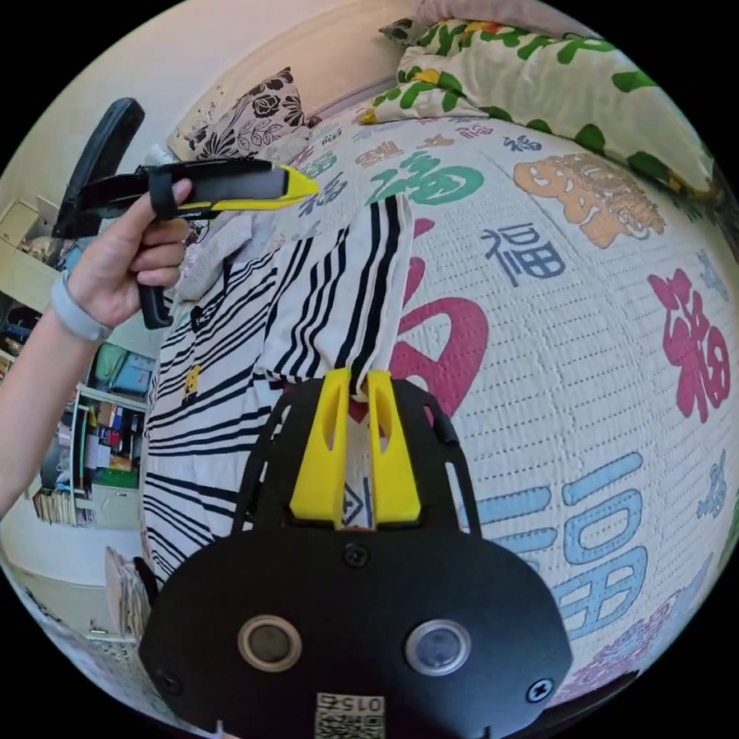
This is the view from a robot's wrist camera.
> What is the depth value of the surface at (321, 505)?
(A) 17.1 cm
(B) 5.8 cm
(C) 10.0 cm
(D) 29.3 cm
B
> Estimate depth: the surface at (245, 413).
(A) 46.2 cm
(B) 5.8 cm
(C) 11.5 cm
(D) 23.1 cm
D
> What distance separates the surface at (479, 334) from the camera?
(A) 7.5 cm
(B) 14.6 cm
B
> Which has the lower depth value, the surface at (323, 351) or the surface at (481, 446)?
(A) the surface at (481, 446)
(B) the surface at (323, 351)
A
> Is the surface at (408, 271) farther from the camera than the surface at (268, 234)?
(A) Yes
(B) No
B
